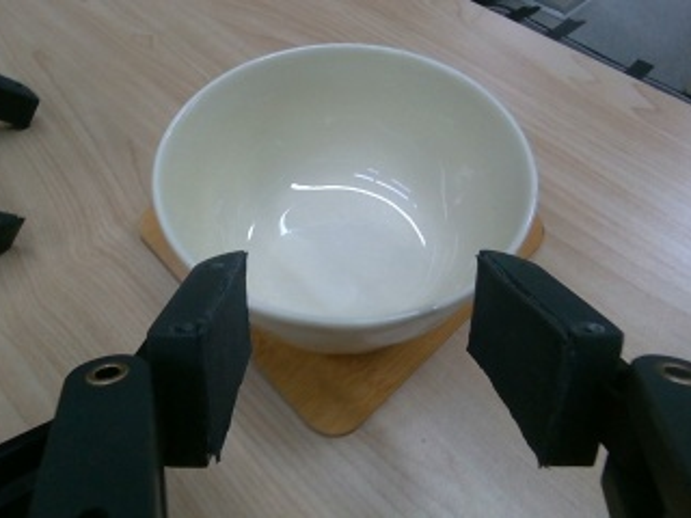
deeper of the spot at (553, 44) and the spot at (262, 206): The spot at (553, 44)
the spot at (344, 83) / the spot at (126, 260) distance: 4.9 inches
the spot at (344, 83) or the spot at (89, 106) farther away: The spot at (89, 106)
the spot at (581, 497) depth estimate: 6.3 inches
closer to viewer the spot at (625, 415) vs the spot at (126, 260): The spot at (625, 415)
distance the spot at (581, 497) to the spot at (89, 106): 11.9 inches
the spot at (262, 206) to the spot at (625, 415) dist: 6.3 inches
